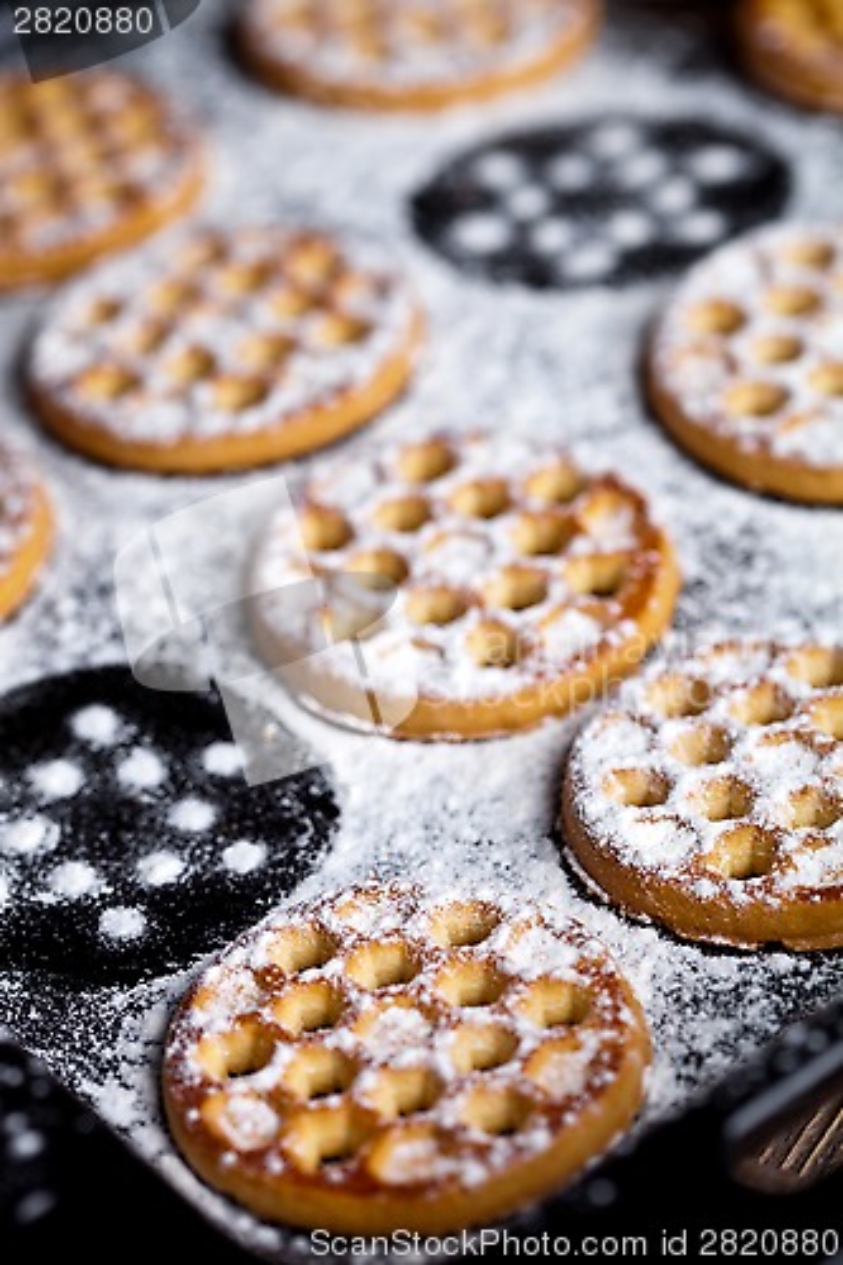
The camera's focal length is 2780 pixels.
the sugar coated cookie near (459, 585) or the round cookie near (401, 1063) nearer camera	round cookie
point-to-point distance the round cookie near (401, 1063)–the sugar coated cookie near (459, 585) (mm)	91
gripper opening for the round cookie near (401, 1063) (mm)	64
